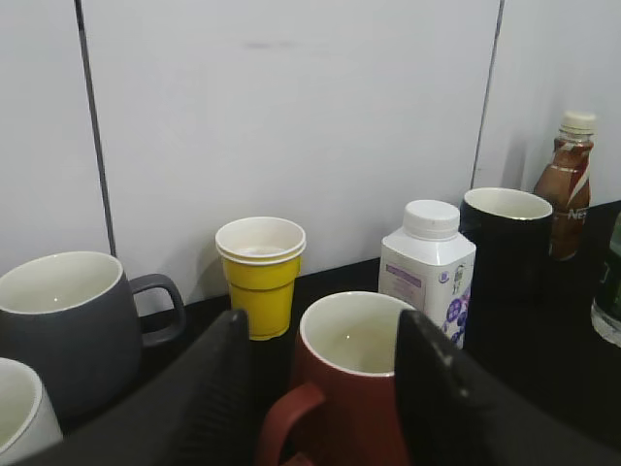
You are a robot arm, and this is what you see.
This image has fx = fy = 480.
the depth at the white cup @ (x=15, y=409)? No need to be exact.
It's about 9 inches away.
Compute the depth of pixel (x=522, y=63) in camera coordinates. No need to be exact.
Looks like 21 inches.
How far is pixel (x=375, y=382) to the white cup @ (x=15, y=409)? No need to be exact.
7 inches
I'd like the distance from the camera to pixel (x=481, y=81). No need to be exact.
Roughly 20 inches from the viewpoint.
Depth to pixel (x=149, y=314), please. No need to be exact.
Maybe 16 inches.
